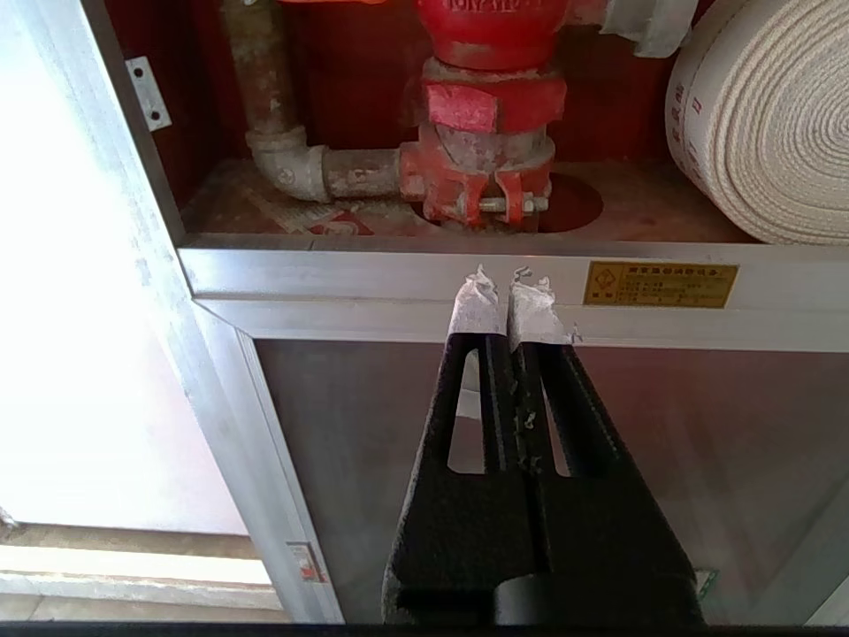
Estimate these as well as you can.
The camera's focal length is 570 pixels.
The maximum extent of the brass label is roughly 4 in.
